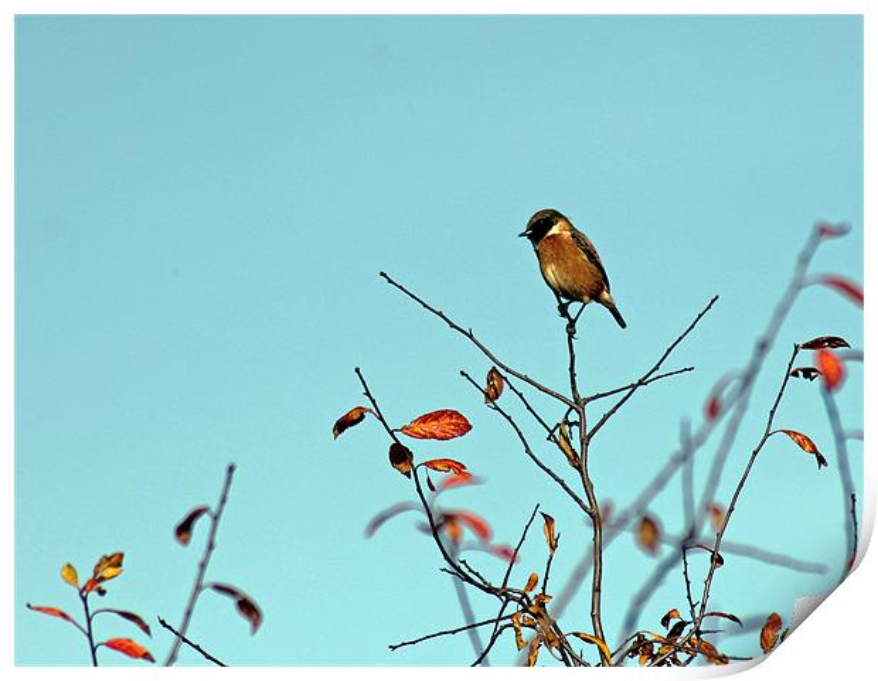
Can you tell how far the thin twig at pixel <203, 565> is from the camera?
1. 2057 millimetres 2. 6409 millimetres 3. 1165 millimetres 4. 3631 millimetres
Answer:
3. 1165 millimetres
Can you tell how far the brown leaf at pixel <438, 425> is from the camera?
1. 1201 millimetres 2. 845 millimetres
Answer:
1. 1201 millimetres
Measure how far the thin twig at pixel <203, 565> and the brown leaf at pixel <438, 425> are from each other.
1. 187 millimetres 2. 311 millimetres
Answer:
1. 187 millimetres
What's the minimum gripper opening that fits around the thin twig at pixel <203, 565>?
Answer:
5 millimetres
